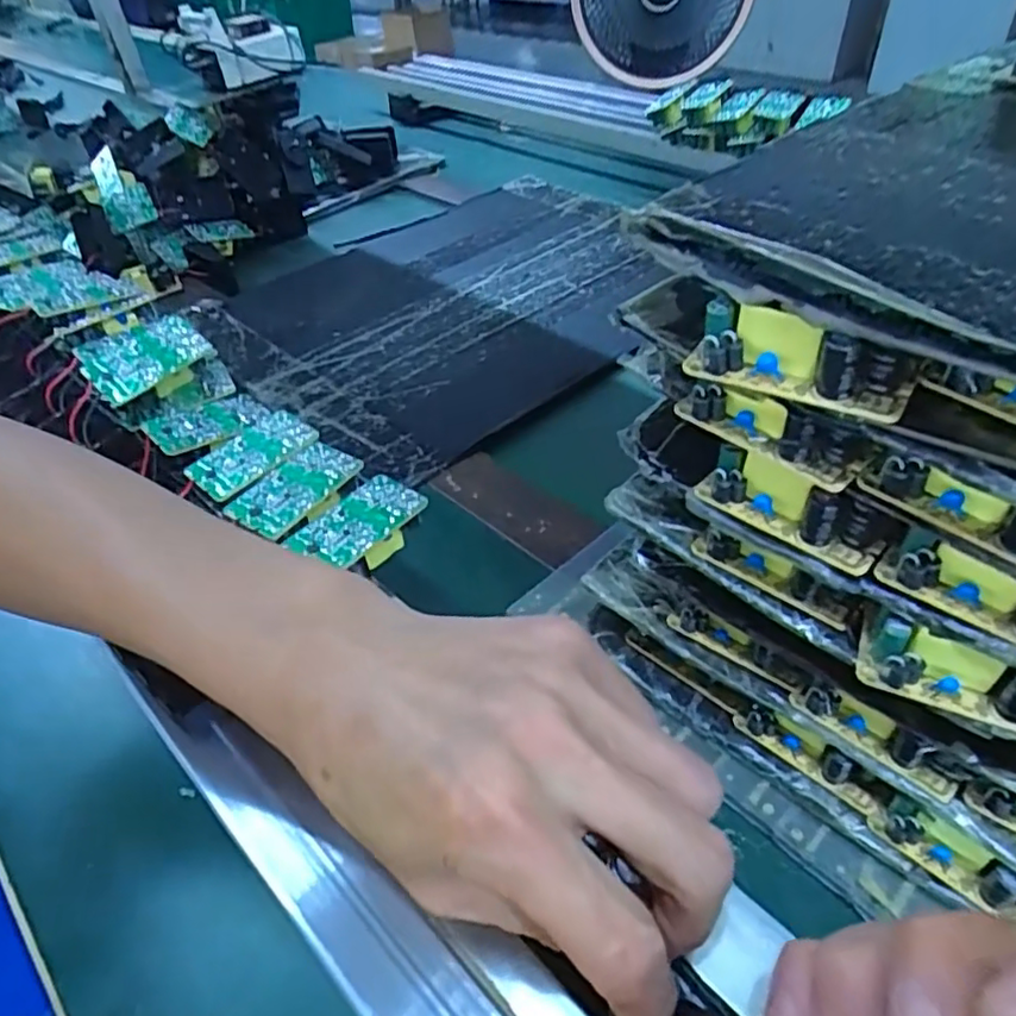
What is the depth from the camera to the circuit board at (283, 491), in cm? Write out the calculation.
Edges: (244, 528), (345, 453)
Physical span across the line of sight ≈ 6.3 cm
Span in pixels = √((345 − 244)² + (528 − 453)²) = 126 px
Focal length ≈ 700 px
Distance from the camera = focal length × physical span / span in pixels = 700 × 6.3 / 126 = 35.0 cm
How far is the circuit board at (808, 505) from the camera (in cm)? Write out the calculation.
Edges: (715, 466), (884, 549)
Physical span across the line of sight ≈ 6.4 cm
Span in pixels = √((884 − 715)² + (549 − 466)²) = 188 px
Distance from the camera = focal length × physical span / span in pixels = 700 × 6.4 / 188 = 23.8 cm
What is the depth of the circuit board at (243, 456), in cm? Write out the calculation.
Edges: (199, 489), (302, 421)
Physical span across the line of sight ≈ 6.5 cm
Span in pixels = √((302 − 199)² + (489 − 421)²) = 123 px
Distance from the camera = focal length × physical span / span in pixels = 700 × 6.5 / 123 = 37.0 cm
